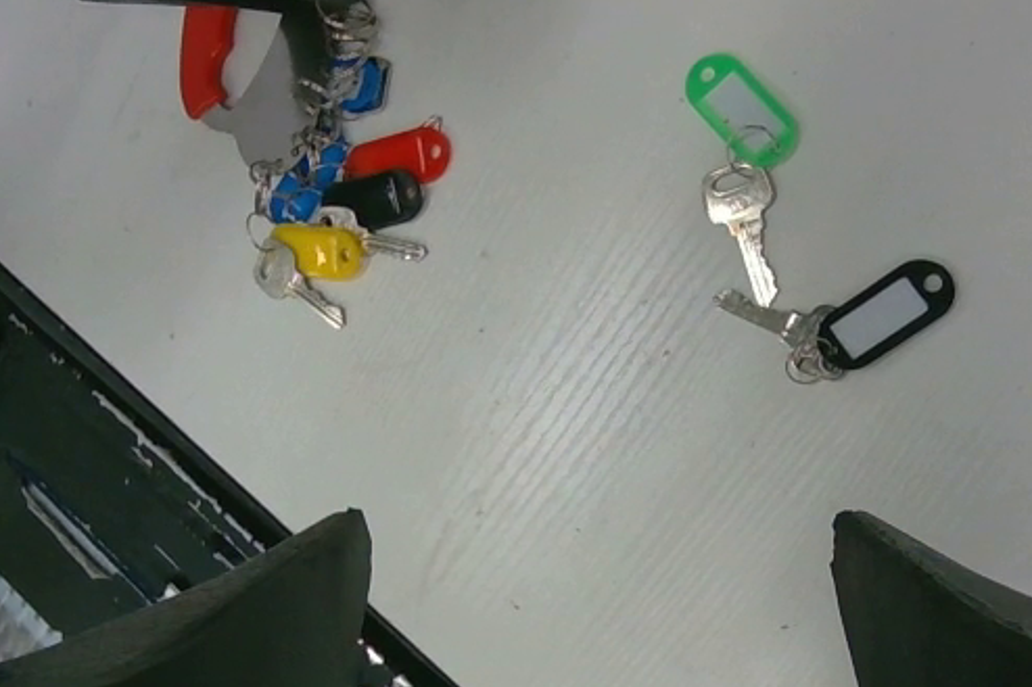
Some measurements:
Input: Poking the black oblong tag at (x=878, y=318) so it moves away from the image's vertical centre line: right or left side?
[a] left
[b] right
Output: a
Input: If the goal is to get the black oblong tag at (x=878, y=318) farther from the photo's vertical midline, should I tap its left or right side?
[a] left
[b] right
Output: a
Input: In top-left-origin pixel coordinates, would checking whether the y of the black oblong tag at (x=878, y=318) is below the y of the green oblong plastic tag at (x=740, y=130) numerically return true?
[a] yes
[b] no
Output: b
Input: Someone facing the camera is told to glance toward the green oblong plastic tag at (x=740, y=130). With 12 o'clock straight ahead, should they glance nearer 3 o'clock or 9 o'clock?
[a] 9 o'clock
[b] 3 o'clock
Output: a
